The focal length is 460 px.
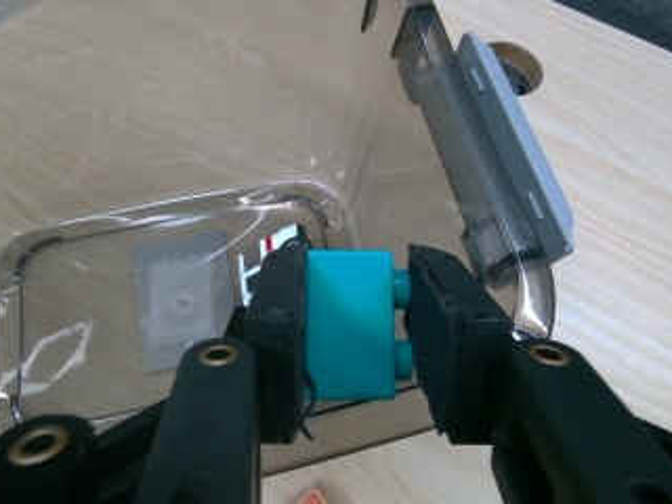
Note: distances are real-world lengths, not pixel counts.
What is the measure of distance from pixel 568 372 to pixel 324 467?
0.179 metres

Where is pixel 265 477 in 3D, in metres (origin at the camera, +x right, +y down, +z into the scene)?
(-0.033, 0.106, 0.213)

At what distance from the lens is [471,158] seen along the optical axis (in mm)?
141

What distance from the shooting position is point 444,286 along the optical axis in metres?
0.085

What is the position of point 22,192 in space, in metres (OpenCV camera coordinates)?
(-0.182, -0.035, 0.256)

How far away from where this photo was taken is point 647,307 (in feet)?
0.871

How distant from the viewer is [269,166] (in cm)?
27.6

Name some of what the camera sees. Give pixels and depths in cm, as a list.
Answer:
- teal block (351,320): 9.5 cm

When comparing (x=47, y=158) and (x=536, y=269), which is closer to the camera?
(x=536, y=269)

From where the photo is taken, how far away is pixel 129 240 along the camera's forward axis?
0.251 m

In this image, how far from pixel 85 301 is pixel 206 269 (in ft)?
0.214

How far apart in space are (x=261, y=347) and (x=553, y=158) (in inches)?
11.20

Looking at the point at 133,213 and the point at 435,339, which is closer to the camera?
the point at 435,339

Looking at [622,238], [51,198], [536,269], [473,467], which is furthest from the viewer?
[622,238]

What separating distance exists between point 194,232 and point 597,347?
9.12 inches

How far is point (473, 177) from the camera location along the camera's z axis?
0.462ft

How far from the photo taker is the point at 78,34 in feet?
0.992

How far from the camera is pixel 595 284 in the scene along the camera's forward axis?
268mm
